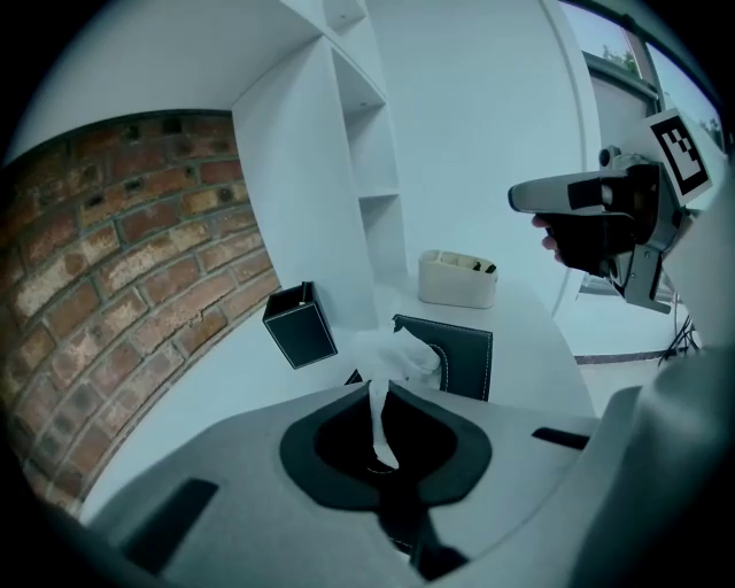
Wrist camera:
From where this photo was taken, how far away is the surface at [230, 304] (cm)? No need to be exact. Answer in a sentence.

The distance from the camera to the surface at [230, 304] is 32 centimetres.

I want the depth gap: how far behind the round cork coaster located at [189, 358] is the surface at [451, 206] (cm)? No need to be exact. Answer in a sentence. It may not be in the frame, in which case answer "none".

none

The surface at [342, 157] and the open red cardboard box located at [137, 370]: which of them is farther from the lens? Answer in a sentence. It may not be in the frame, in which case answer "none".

none

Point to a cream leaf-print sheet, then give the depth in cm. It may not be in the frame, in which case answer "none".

none

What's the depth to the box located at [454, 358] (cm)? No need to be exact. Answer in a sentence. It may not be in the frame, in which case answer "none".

In this image, the depth of the box located at [454, 358] is roughly 16 centimetres.

